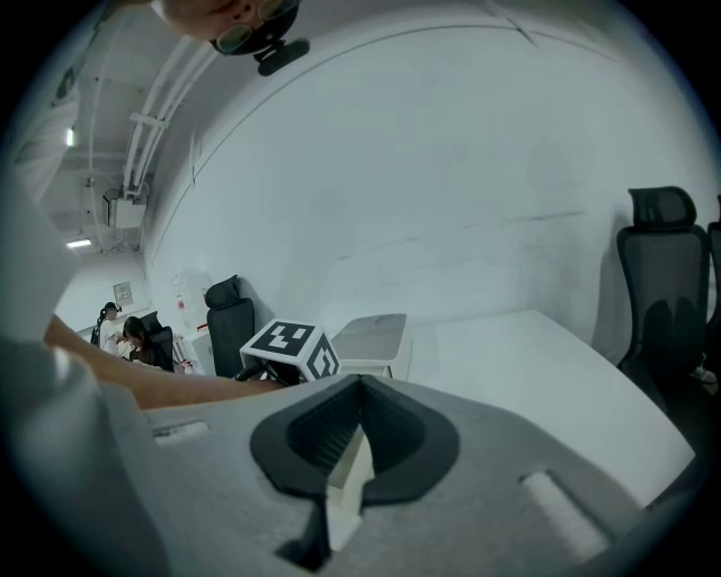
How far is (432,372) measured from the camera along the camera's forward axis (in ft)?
1.17

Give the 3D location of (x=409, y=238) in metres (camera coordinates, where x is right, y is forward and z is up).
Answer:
(0.168, 0.569, 0.177)

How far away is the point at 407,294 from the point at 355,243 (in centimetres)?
27.3

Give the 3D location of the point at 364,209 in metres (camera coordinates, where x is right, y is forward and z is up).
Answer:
(0.011, 0.597, 0.298)

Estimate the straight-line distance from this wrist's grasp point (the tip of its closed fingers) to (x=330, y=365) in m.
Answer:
0.09

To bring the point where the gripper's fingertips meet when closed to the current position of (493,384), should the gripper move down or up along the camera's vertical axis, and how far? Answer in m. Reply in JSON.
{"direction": "down", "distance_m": 0.135}

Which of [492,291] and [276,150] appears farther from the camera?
[276,150]

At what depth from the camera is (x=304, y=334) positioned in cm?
17.0

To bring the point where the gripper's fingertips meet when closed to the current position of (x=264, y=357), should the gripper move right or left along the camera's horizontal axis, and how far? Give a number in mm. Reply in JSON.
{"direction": "left", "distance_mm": 83}

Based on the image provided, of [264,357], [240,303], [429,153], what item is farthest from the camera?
[240,303]

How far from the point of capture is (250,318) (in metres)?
0.80

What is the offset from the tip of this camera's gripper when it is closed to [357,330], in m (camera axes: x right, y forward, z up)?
(-0.004, 0.378, -0.068)

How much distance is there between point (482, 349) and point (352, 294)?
0.49 meters

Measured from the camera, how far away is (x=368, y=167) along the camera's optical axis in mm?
558

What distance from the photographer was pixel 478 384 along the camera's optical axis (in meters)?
0.27

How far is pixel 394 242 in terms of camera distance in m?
0.59

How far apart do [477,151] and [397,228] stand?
408 millimetres

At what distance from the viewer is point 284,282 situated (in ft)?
2.59

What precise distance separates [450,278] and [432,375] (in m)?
0.34

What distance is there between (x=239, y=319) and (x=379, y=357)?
876mm

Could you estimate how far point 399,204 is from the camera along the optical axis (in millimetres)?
555

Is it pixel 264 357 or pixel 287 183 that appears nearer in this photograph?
pixel 264 357

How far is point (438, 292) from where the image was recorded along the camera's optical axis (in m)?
0.57

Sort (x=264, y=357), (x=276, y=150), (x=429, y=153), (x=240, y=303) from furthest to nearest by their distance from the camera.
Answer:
1. (x=240, y=303)
2. (x=276, y=150)
3. (x=429, y=153)
4. (x=264, y=357)

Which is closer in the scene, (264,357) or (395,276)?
(264,357)

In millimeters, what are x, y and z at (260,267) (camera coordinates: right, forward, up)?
(-536, 825, 114)

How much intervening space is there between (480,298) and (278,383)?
2.065 ft
